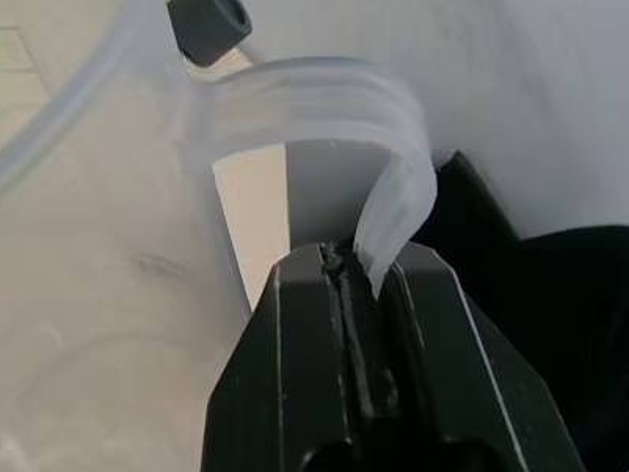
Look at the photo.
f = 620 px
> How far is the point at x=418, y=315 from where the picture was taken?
~6.7 cm
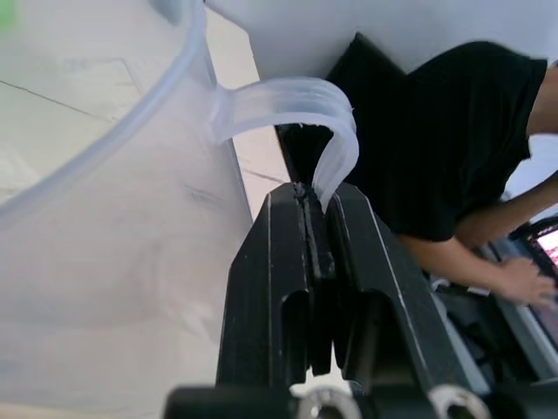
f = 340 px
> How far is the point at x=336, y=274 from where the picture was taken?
~6.2 cm
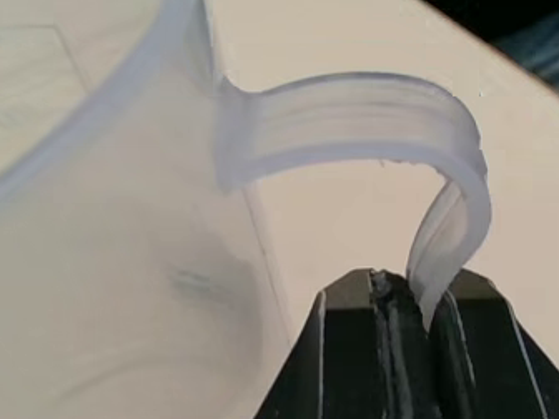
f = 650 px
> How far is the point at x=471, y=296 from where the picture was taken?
~7.2 cm
